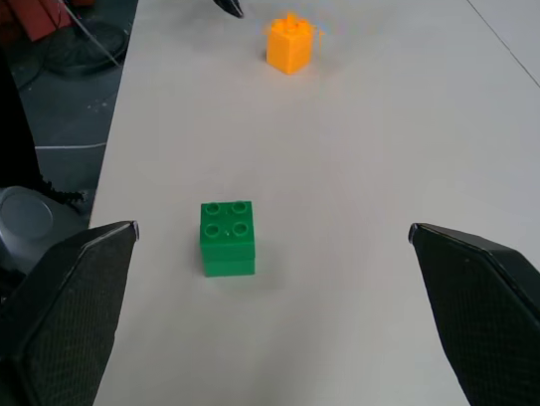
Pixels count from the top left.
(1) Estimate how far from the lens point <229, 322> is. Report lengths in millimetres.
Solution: Approx. 219 mm.
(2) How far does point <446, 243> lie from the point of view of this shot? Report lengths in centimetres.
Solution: Approx. 8.5 cm.
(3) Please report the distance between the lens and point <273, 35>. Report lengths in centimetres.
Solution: Approx. 35.1 cm.
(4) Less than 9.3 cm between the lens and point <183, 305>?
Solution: No.
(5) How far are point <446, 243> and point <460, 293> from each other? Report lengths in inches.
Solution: Approx. 0.4 in.
